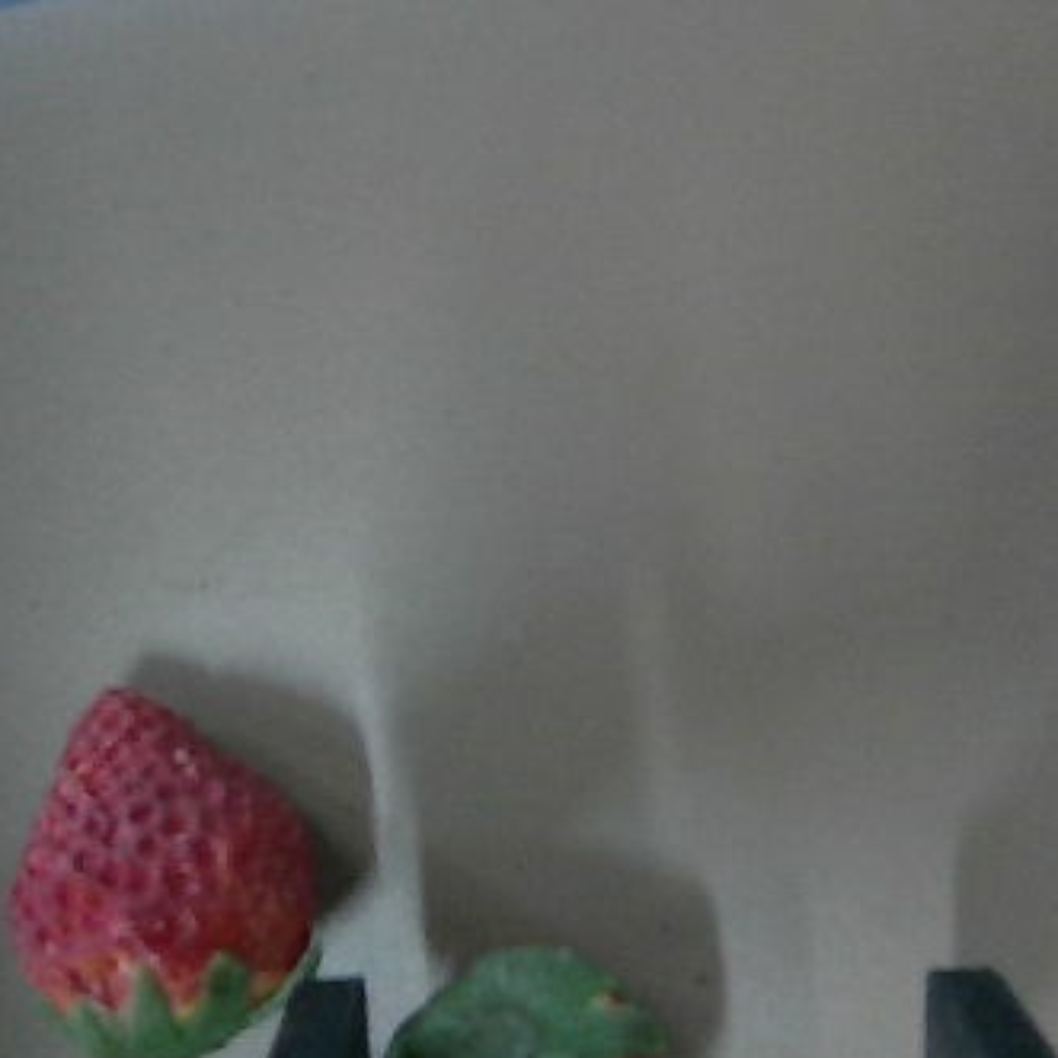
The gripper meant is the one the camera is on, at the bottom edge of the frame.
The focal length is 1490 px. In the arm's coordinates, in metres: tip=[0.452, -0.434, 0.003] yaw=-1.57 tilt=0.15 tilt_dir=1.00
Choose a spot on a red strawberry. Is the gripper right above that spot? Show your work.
Red strawberry: pixel (161, 902)
Going straight down, the gripper lands at: (644, 1050)
Gap right in the picture ~ -0.046 m
Gap up in the picture ~ 0.021 m
Picture right, in the arm's axes = (cos(yaw), sin(yaw)) = (cos(-1.57), sin(-1.57)) = (0.001, -1.000)
Picture up, in the arm's axes = (-sin(yaw), cos(yaw)) = (1.000, 0.001)
Move = gap right * picture right + gap up * picture up = -0.046 * (0.001, -1.000) + 0.021 * (1.000, 0.001) = (0.021, 0.046) m
Target = tip + move = (0.452, -0.434) + (0.021, 0.046) = (0.473, -0.388) m
Length of the move = sqrt(0.021**2 + 0.046**2) = 0.051 m
Lined up (within 0.02 m)? 0.051 >= 0.02, so no
